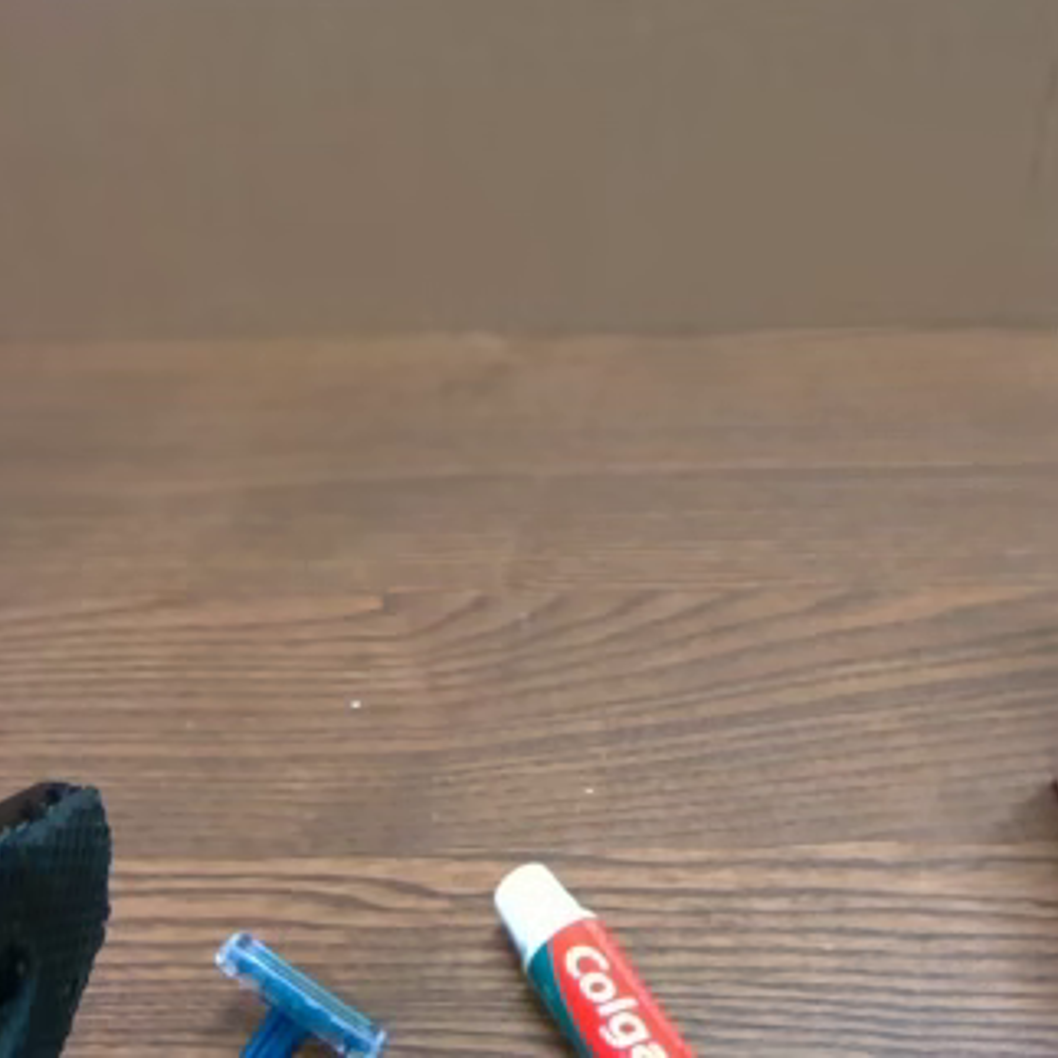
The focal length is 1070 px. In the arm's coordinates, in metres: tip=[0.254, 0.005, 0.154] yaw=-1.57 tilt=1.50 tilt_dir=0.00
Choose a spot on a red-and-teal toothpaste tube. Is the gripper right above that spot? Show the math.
Red-and-teal toothpaste tube: pixel (581, 974)
Where the gripper would land: below the picture
Error right in the picture ≈ -0.006 m
Error up in the picture ≈ 0.085 m
Picture right, in the arm's axes = (cos(yaw), sin(yaw)) = (cos(-1.57), sin(-1.57)) = (0.001, -1.000)
Picture up, in the arm's axes = (-sin(yaw), cos(yaw)) = (1.000, 0.001)
Move = error right · picture right + error up · picture up = -0.006 · (0.001, -1.000) + 0.085 · (1.000, 0.001) = (0.085, 0.006) m
New position = tip + move = (0.254, 0.005) + (0.085, 0.006) = (0.339, 0.011) m
Length of the move = √(0.085² + 0.006²) = 0.085 m
Lined up (within 0.02 m)? 0.085 ≥ 0.02, so no
